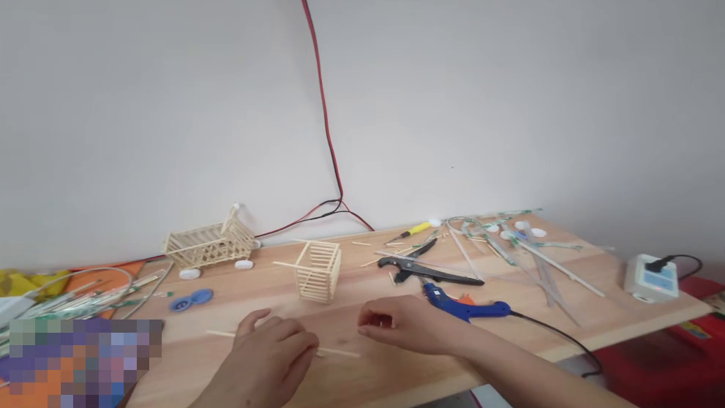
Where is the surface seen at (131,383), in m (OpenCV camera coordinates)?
(-0.299, 0.306, 0.248)

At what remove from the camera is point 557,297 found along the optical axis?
0.400 meters

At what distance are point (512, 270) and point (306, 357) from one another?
0.432 m

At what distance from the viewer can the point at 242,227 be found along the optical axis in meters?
0.437

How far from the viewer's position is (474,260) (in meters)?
0.484

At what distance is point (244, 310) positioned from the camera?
352mm

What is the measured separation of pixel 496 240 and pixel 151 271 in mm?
742

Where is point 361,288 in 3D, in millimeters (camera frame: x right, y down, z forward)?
(-3, 208, 404)

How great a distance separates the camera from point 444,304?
0.355 meters

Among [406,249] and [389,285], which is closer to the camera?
[389,285]

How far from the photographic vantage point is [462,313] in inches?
13.43

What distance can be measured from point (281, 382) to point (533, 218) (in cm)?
71.3

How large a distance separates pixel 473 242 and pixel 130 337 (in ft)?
2.113

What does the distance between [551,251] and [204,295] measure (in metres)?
0.716

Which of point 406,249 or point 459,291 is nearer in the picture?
point 459,291

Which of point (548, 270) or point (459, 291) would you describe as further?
point (548, 270)

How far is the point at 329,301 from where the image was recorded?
0.368 meters

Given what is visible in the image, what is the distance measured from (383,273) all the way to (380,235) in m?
0.134

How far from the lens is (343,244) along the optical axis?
517 millimetres

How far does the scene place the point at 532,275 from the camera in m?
0.448

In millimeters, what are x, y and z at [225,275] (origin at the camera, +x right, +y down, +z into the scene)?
(-269, 187, 422)
